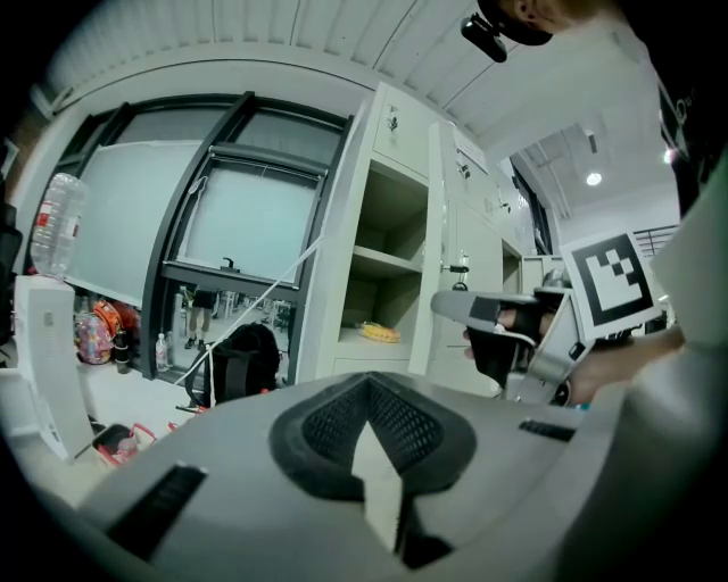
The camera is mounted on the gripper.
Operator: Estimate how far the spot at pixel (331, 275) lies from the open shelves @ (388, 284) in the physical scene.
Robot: 0.418 m
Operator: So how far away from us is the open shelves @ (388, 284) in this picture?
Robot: 0.699 m
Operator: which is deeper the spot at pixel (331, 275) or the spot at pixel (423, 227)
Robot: the spot at pixel (423, 227)
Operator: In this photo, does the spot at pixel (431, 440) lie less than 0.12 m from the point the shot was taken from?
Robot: yep
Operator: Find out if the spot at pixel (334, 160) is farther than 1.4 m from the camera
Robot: nope
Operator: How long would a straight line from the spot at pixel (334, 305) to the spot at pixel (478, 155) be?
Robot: 0.886 m
